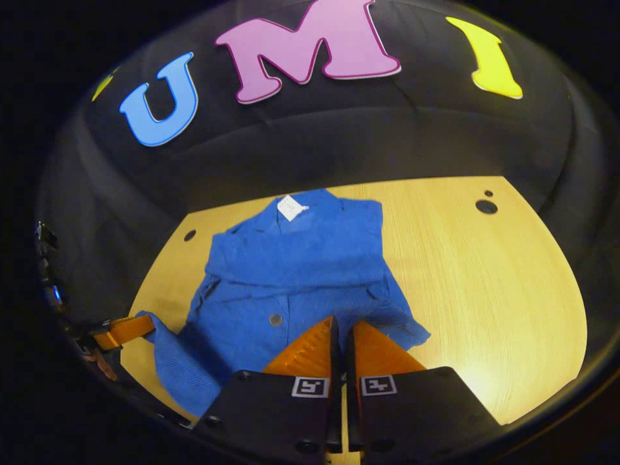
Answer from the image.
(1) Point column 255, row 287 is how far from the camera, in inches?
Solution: Maybe 13.8 in.
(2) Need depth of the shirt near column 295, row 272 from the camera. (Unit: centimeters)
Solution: That's 35.1 cm.
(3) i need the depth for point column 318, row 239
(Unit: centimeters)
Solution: Somewhere near 40.8 cm.
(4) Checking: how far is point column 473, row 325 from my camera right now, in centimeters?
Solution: I'd say 19.7 cm.
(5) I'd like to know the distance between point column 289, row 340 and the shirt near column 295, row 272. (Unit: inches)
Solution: They're about 5.2 in apart.
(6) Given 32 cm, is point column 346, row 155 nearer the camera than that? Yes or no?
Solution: No
